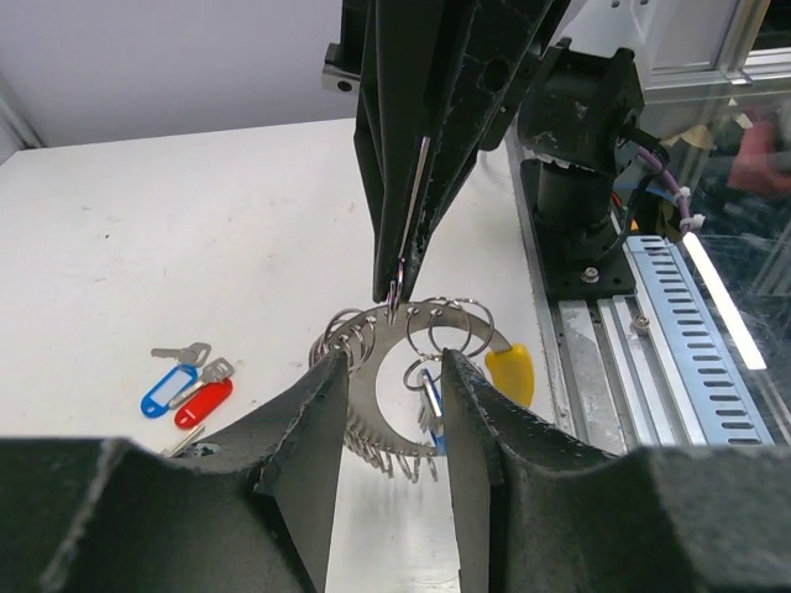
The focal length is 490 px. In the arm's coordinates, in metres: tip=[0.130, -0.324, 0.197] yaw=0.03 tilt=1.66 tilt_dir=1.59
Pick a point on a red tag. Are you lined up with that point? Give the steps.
Red tag: pixel (210, 395)
Going straight down, the gripper lands at: (439, 552)
Offset right in the picture ≈ -0.167 m
Offset up in the picture ≈ 0.112 m
Picture right, in the arm's axes = (cos(yaw), sin(yaw)) = (cos(0.03), sin(0.03)) = (1.000, 0.030)
Picture up, in the arm's axes = (-sin(yaw), cos(yaw)) = (-0.030, 1.000)
Move = offset right × picture right + offset up × picture up = -0.167 × (1.000, 0.030) + 0.112 × (-0.030, 1.000) = (-0.170, 0.107) m
Goal = tip + move = (0.130, -0.324) + (-0.170, 0.107) = (-0.040, -0.217) m
Length of the move = √((-0.170)² + 0.107²) = 0.201 m
Lined up (within 0.02 m)? 0.201 ≥ 0.02, so no
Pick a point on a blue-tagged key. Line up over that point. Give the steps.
Blue-tagged key: pixel (182, 376)
Going straight down, the gripper lands at: (439, 552)
Offset right in the picture ≈ -0.195 m
Offset up in the picture ≈ 0.131 m
Picture right, in the arm's axes = (cos(yaw), sin(yaw)) = (cos(0.03), sin(0.03)) = (1.000, 0.030)
Picture up, in the arm's axes = (-sin(yaw), cos(yaw)) = (-0.030, 1.000)
Move = offset right × picture right + offset up × picture up = -0.195 × (1.000, 0.030) + 0.131 × (-0.030, 1.000) = (-0.199, 0.125) m
Goal = tip + move = (0.130, -0.324) + (-0.199, 0.125) = (-0.069, -0.199) m
Length of the move = √((-0.199)² + 0.125²) = 0.235 m
Lined up before moving (within 0.02 m)? 0.235 ≥ 0.02, so no
